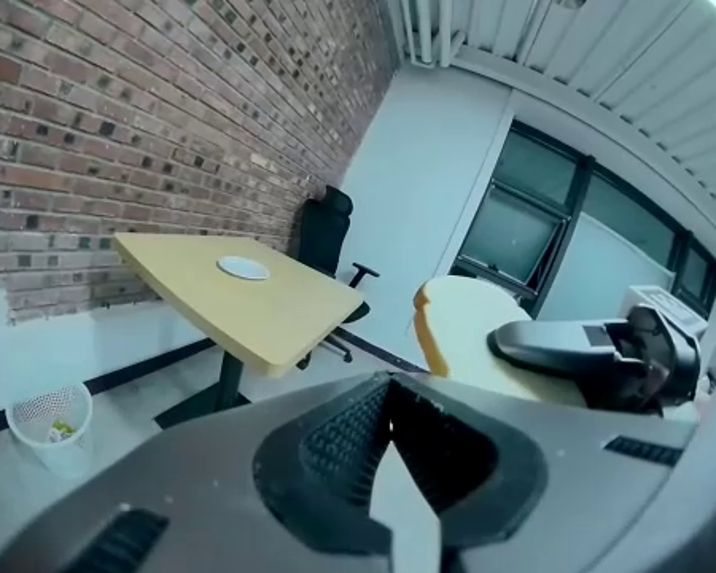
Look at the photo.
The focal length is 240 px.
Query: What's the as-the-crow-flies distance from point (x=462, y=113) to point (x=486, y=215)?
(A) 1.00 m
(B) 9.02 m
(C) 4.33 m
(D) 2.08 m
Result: A
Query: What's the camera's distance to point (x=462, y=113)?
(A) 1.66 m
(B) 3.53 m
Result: A
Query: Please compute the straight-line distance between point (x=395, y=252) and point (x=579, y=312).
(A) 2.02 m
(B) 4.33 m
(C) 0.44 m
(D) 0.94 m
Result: A
